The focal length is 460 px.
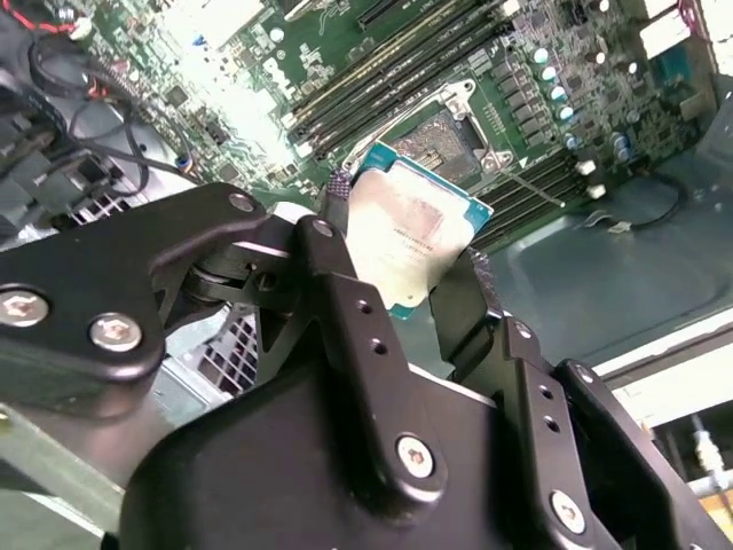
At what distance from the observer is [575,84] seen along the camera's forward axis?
0.287 metres

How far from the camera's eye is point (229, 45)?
0.282 meters

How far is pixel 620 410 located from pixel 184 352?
0.895ft

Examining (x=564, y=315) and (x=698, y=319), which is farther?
(x=564, y=315)

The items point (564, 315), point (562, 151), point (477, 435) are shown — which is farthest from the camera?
point (562, 151)

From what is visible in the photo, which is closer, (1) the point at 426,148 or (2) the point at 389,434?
(2) the point at 389,434

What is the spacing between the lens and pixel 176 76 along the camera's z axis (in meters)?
0.292

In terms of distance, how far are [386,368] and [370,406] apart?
0.034 ft

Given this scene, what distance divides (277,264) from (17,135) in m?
0.225

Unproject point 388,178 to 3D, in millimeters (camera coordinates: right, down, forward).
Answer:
(7, -29, 138)

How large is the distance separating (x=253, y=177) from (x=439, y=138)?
0.133 metres

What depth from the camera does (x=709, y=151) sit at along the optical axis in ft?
0.822

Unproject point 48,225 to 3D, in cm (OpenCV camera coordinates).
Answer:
(-19.2, -2.9, 27.4)

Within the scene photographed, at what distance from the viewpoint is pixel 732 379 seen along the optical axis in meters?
0.217

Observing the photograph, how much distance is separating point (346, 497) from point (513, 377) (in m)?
0.051

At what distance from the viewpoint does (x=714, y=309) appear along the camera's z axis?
0.201 meters

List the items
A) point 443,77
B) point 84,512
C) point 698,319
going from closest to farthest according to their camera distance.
point 84,512
point 698,319
point 443,77

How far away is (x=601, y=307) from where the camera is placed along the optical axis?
0.821ft

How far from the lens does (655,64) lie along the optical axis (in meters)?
0.278

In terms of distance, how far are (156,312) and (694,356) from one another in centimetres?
23.2

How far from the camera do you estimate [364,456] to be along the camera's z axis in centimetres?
6.1

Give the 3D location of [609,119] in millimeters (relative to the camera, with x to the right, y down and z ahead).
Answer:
(162, -101, 298)

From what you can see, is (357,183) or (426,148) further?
(426,148)
